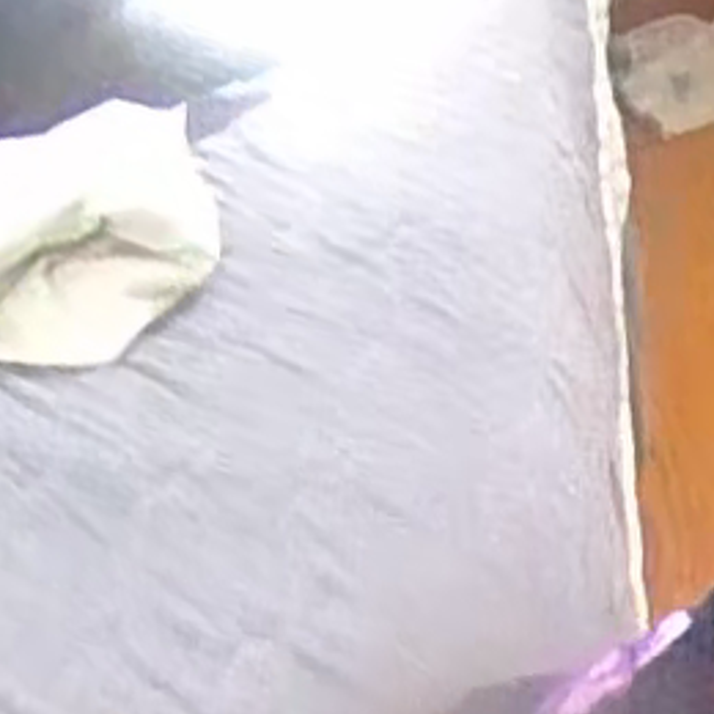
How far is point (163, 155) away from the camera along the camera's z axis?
0.688 meters

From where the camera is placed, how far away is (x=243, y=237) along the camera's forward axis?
666 mm

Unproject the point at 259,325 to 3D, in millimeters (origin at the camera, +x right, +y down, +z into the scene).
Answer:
(-36, -11, 627)

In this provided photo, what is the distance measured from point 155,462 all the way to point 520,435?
0.129 m

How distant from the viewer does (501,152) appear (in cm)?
69.9

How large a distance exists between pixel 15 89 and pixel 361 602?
11.92 inches

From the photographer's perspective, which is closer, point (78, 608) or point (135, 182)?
point (78, 608)

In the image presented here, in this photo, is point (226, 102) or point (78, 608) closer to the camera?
point (78, 608)

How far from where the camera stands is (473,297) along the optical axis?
635mm

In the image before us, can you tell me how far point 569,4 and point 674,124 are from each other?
16.56 inches

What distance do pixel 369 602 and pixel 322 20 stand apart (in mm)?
801

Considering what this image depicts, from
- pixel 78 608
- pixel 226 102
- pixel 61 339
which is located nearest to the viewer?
pixel 78 608

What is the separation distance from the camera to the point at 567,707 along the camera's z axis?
352 mm

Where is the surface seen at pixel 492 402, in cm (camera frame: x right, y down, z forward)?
(4.9, 1.6, 60.0)

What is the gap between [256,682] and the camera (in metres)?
0.501

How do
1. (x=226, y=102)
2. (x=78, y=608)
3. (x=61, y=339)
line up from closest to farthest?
(x=78, y=608) → (x=61, y=339) → (x=226, y=102)

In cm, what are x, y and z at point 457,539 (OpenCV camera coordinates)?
(3.3, 6.1, 55.0)

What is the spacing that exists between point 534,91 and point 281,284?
184 millimetres

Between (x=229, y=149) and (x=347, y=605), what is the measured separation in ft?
0.838

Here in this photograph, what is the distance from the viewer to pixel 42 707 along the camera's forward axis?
506 mm

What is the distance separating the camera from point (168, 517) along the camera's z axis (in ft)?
1.833

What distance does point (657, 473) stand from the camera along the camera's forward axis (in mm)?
1185

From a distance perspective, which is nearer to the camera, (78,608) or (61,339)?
(78,608)
